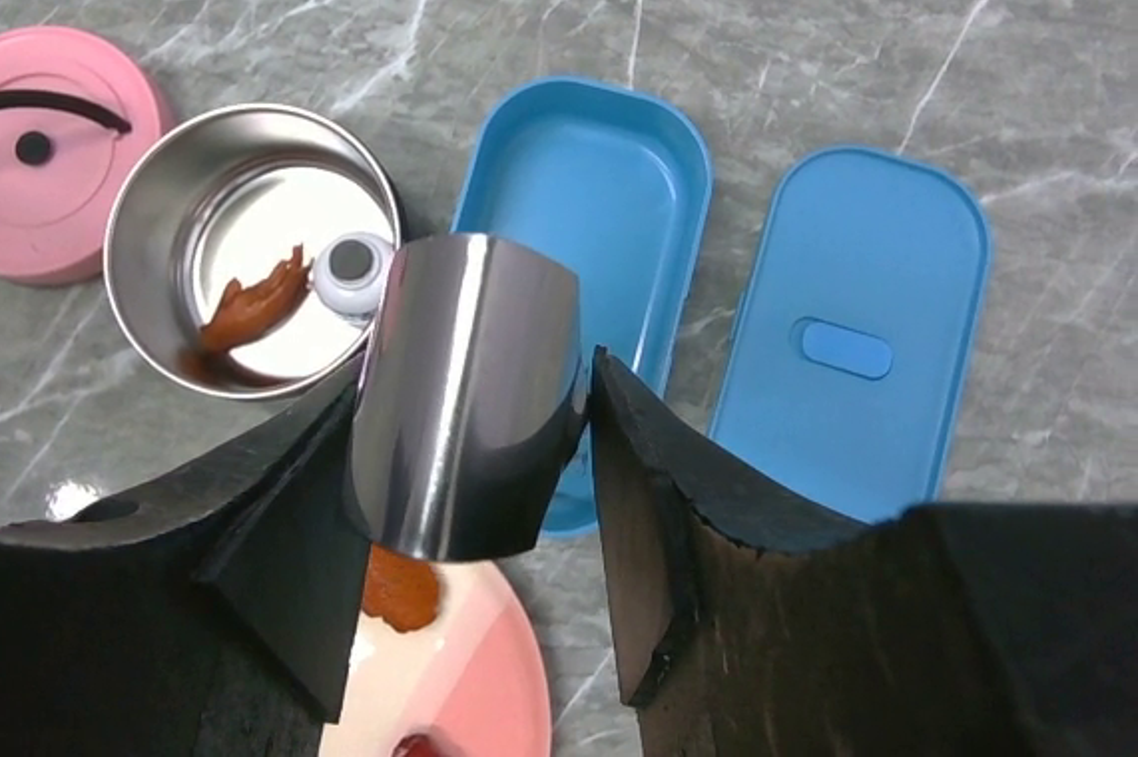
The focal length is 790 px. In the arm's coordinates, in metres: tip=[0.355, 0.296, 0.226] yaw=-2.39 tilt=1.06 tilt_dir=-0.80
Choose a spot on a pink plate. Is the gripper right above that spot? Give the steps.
Pink plate: pixel (463, 682)
Where the gripper would land: (486, 371)
Error right in the picture ≈ -0.026 m
Error up in the picture ≈ -0.118 m
Picture right, in the arm's axes = (cos(yaw), sin(yaw)) = (cos(-2.39), sin(-2.39)) = (-0.731, -0.683)
Picture up, in the arm's axes = (-sin(yaw), cos(yaw)) = (0.683, -0.731)
Move = error right × picture right + error up × picture up = -0.026 × (-0.731, -0.683) + (-0.118) × (0.683, -0.731) = (-0.062, 0.104) m
Target = tip + move = (0.355, 0.296) + (-0.062, 0.104) = (0.293, 0.400) m
Length of the move = √((-0.062)² + 0.104²) = 0.121 m
Lined up (within 0.02 m)? 0.121 ≥ 0.02, so no
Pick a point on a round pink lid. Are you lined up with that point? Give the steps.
Round pink lid: pixel (28, 134)
Where the gripper would land: (486, 371)
Error right in the picture ≈ -0.229 m
Error up in the picture ≈ 0.121 m
Picture right, in the arm's axes = (cos(yaw), sin(yaw)) = (cos(-2.39), sin(-2.39)) = (-0.731, -0.683)
Picture up, in the arm's axes = (-sin(yaw), cos(yaw)) = (0.683, -0.731)
Move = error right × picture right + error up × picture up = -0.229 × (-0.731, -0.683) + 0.121 × (0.683, -0.731) = (0.250, 0.068) m
Target = tip + move = (0.355, 0.296) + (0.250, 0.068) = (0.605, 0.364) m
Length of the move = √(0.250² + 0.068²) = 0.259 m
Lined up (within 0.02 m)? 0.259 ≥ 0.02, so no
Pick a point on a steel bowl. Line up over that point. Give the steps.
Steel bowl: pixel (250, 180)
Where the gripper would land: (486, 371)
Error right in the picture ≈ -0.126 m
Error up in the picture ≈ 0.100 m
Picture right, in the arm's axes = (cos(yaw), sin(yaw)) = (cos(-2.39), sin(-2.39)) = (-0.731, -0.683)
Picture up, in the arm's axes = (-sin(yaw), cos(yaw)) = (0.683, -0.731)
Move = error right × picture right + error up × picture up = -0.126 × (-0.731, -0.683) + 0.100 × (0.683, -0.731) = (0.160, 0.013) m
Target = tip + move = (0.355, 0.296) + (0.160, 0.013) = (0.515, 0.309) m
Length of the move = √(0.160² + 0.013²) = 0.161 m
Lined up before moving (within 0.02 m)? 0.161 ≥ 0.02, so no
